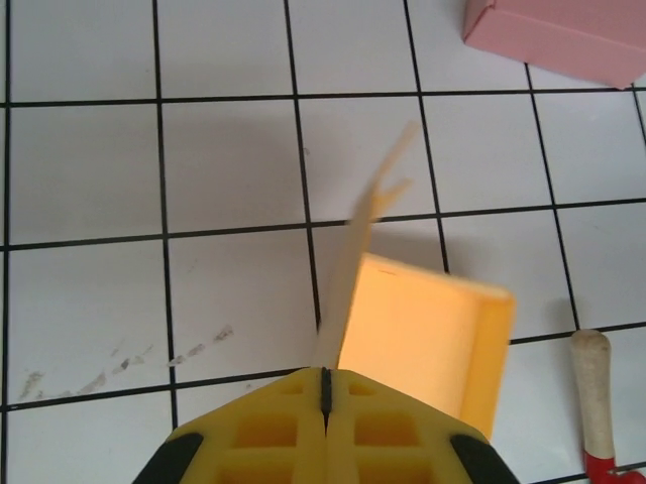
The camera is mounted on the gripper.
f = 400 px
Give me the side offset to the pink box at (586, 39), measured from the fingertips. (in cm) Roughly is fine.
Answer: For the pink box at (586, 39): 20 cm to the right.
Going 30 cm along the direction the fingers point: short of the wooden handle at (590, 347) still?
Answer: no
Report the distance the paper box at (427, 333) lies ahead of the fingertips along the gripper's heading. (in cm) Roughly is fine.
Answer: Around 16 cm forward.
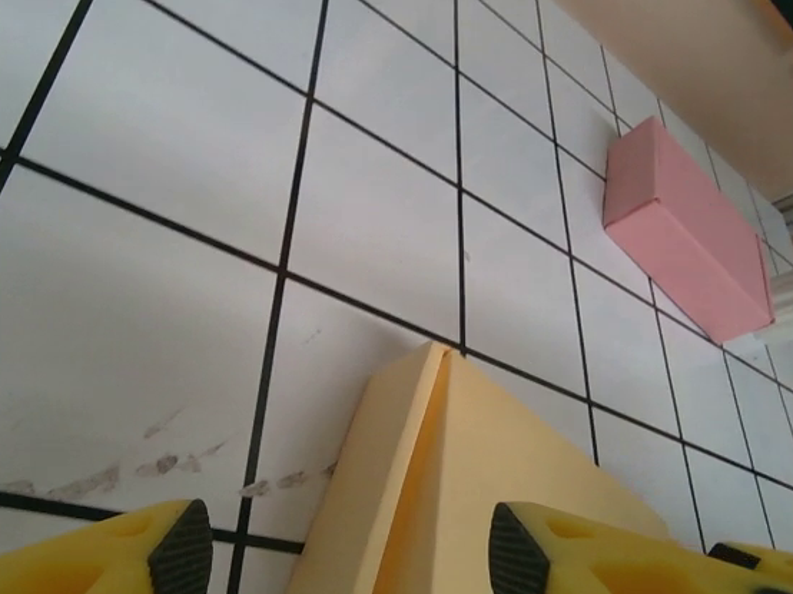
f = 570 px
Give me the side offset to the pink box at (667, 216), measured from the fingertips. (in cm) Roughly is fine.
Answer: For the pink box at (667, 216): 22 cm to the right.
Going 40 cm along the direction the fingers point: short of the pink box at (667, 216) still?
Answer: no
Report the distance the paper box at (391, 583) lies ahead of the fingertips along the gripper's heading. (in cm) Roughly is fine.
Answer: Around 4 cm forward.
